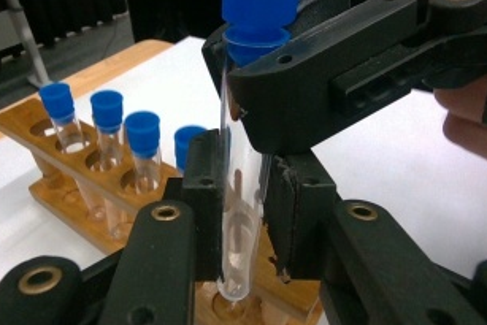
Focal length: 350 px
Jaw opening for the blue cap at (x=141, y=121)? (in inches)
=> About 0.6 inches
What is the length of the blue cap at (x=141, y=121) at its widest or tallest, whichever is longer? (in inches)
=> About 0.9 inches
